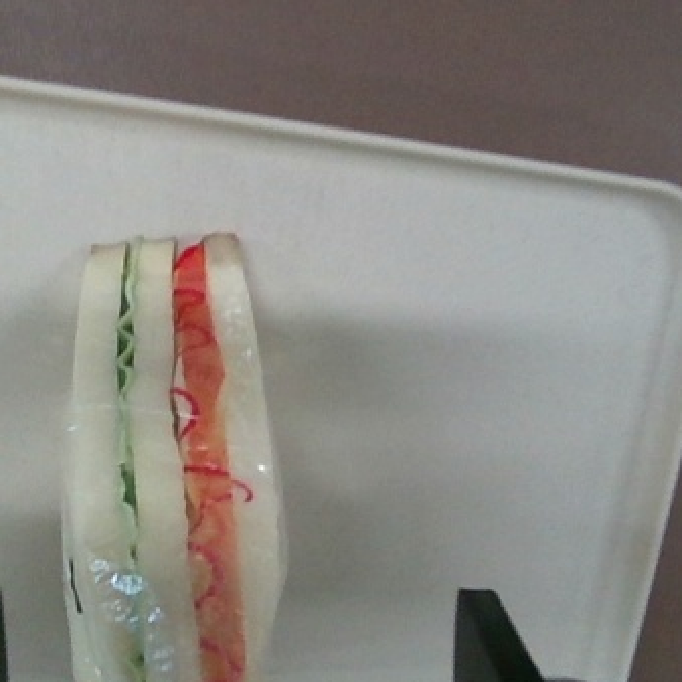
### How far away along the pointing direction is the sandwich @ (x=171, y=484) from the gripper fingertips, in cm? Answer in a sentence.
The remaining forward travel before the fingers are even with the sandwich @ (x=171, y=484) is 2.3 centimetres.

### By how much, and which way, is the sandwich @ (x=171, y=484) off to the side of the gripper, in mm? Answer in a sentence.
To be in line with the sandwich @ (x=171, y=484), the fingertips should slide 17 millimetres to the left.

